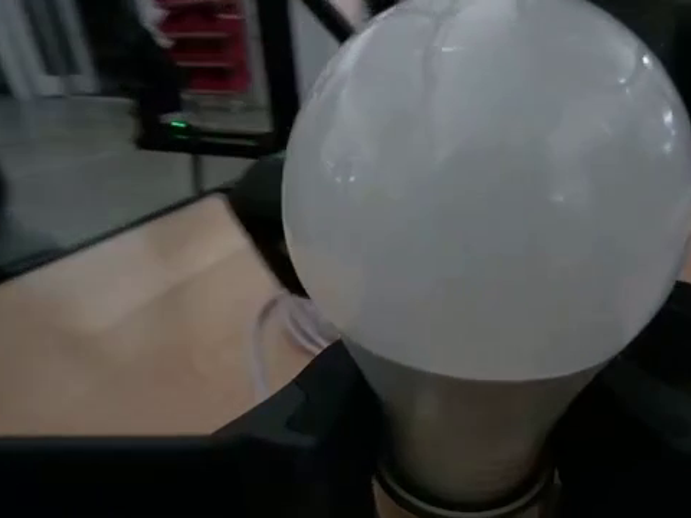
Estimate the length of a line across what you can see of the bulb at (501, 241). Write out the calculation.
Actual size ≈ 5.4 cm
Opposite edges: (310, 94), (628, 340)
Apparent size = √((628 − 310)² + (340 − 94)²) = 402 px
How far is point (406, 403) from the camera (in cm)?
6.9
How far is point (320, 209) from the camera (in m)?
0.063
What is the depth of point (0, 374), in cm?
23.6
